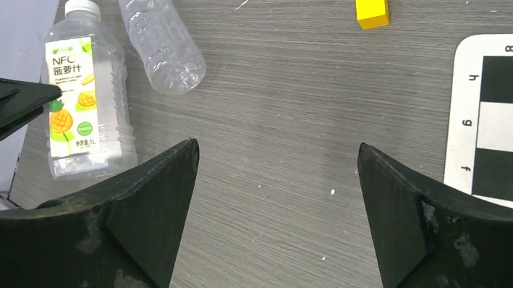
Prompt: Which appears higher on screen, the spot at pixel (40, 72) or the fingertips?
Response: The spot at pixel (40, 72)

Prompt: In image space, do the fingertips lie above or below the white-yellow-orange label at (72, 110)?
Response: Below

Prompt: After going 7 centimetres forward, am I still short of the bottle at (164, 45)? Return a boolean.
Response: True

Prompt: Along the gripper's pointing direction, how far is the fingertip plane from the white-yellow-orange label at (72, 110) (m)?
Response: 0.147 metres

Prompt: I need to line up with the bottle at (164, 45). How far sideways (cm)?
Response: Left 12.3 centimetres

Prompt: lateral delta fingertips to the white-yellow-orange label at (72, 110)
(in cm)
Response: Left 23.8 centimetres

